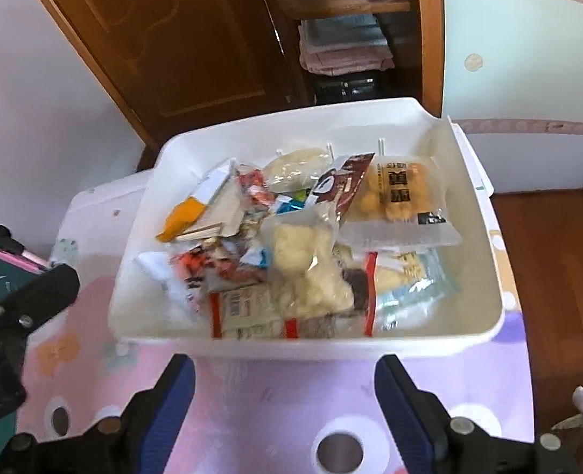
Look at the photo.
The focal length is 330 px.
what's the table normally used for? putting things on, like meals or work
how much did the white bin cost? can't tell from the photo
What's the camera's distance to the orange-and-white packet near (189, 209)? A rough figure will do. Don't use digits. thirteen inches
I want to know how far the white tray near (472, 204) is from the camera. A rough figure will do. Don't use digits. nine inches
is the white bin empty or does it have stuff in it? the white bin has a bunch of packets and wrapped items in it.
